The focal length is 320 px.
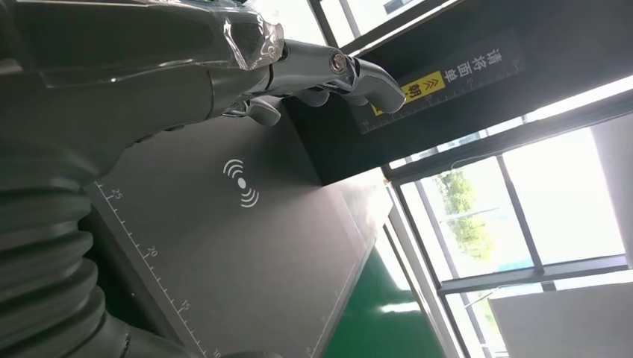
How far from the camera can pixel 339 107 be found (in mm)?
388
